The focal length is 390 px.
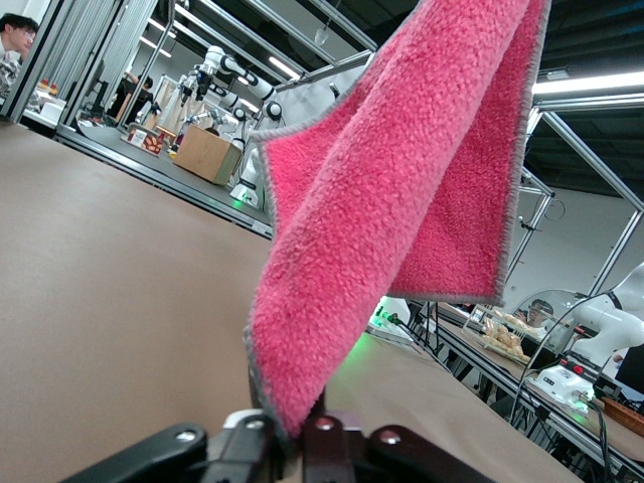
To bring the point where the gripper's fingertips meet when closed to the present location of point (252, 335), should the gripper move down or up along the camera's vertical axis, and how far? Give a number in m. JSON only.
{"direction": "up", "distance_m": 0.034}

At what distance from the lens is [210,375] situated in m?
0.394

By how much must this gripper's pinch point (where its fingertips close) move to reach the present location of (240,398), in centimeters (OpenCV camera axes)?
(-7.2, 8.8, 21.8)

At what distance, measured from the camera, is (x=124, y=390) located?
0.307 m

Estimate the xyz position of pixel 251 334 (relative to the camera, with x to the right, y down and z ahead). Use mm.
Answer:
(-23, 28, 122)

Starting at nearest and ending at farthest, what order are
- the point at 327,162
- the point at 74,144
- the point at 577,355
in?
1. the point at 327,162
2. the point at 577,355
3. the point at 74,144

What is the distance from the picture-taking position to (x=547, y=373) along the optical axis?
1.466 metres

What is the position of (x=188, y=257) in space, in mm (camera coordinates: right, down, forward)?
(-267, 22, 760)

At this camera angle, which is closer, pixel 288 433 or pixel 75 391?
pixel 288 433

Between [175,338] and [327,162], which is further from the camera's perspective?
[175,338]

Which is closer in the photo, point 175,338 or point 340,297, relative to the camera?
point 340,297

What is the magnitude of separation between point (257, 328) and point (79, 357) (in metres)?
0.275

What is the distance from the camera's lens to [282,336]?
11.9 cm

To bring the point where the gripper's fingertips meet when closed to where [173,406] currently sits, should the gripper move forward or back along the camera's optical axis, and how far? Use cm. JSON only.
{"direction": "forward", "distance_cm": 15.8}

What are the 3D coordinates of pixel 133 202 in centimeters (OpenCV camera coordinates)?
(-47.8, -10.8, 96.7)

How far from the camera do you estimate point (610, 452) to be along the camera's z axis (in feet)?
3.762

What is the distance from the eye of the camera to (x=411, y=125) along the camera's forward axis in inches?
4.95

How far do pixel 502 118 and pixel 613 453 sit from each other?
142.6 cm

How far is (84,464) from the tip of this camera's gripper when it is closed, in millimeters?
164

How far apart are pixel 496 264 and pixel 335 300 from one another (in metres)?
0.077

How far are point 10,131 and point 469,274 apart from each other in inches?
49.83

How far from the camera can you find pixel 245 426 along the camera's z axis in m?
0.117

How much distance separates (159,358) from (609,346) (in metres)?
1.588

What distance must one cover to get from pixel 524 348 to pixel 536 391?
64.7cm

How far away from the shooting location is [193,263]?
73.9 centimetres

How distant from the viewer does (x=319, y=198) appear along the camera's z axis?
12.6 cm

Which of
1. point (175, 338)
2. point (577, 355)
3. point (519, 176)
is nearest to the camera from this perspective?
point (519, 176)
